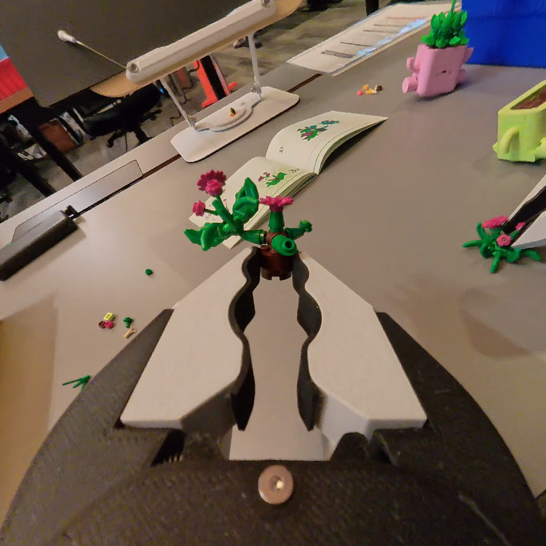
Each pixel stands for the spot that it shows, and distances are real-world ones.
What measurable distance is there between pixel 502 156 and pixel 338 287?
269 millimetres

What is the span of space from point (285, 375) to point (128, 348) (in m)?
0.14

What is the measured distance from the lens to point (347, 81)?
506 millimetres

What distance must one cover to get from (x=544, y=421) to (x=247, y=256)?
6.72 inches

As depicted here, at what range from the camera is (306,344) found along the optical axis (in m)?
0.21

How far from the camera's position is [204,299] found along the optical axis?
10.0 centimetres

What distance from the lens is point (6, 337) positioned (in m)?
0.35

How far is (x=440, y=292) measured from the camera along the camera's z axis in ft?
0.68

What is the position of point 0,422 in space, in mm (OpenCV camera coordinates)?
(-243, 135, 270)

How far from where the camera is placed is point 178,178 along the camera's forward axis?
18.93 inches

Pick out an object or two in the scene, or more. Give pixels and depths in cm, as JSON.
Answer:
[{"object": "brown-based flower stem", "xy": [274, 261], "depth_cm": 13.2}, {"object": "worktop", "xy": [406, 291], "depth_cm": 21.7}, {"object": "white stand", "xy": [233, 119], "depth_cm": 53.2}, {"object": "small flower sprig", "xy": [496, 243], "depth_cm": 20.5}]

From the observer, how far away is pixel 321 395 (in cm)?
6.9

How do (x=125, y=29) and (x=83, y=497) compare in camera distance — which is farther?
(x=125, y=29)

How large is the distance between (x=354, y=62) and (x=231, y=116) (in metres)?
0.24

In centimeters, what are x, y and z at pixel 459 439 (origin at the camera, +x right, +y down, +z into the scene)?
(3.8, 3.4, 5.9)

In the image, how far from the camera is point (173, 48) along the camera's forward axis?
0.39 meters

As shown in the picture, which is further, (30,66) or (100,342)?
(30,66)
